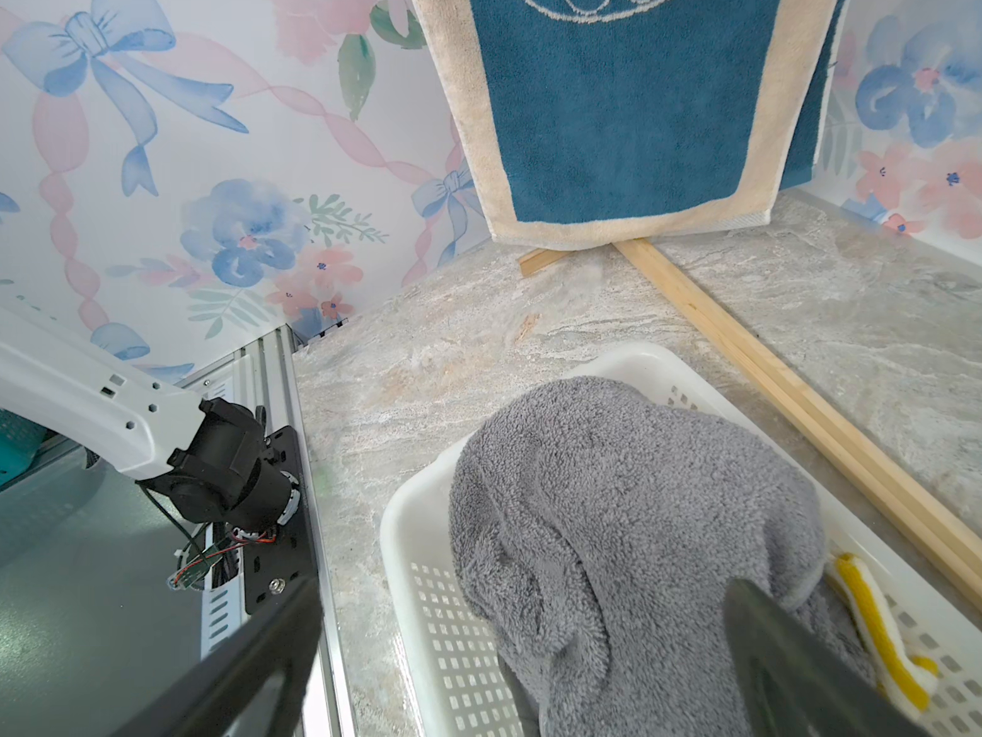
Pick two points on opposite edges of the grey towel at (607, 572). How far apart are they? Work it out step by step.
Real size ≈ 19.4 cm
Opposite edges: (481, 616), (818, 500)
Size in pixels = √((818 − 481)² + (616 − 500)²) = 356 px
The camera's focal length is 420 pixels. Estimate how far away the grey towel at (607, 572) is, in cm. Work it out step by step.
Depth = focal length × real size ÷ size in pixels = 420 × 19.4 ÷ 356 = 22.9 cm
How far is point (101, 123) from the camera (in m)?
0.453
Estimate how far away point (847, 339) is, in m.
0.432
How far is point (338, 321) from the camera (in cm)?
71.8
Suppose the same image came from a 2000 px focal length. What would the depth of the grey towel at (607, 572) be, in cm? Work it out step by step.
Depth = focal length × real size ÷ size in pixels = 2000 × 19.4 ÷ 356 = 109.0 cm
